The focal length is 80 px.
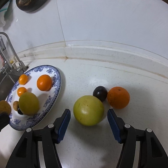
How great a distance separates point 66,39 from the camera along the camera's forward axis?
0.238 metres

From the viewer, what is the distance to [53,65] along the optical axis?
264mm

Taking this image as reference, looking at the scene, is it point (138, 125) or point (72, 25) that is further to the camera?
point (72, 25)

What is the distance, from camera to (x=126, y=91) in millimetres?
122

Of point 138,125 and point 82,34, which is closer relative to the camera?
point 138,125

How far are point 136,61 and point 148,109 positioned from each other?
0.456ft

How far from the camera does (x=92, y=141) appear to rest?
4.11 inches

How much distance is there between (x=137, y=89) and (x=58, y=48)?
27.8 centimetres

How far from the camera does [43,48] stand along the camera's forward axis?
29.3cm

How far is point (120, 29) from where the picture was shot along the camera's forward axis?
15.6cm

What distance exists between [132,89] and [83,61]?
16.9 cm

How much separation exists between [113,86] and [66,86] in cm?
11.1

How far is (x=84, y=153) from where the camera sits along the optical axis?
0.091 meters

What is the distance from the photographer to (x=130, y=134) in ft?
0.184

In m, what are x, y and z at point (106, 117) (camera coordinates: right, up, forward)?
(0.040, -0.059, 0.130)

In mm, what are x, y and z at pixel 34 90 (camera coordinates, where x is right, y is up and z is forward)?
(-141, -15, 194)

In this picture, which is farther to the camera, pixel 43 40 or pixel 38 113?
pixel 43 40
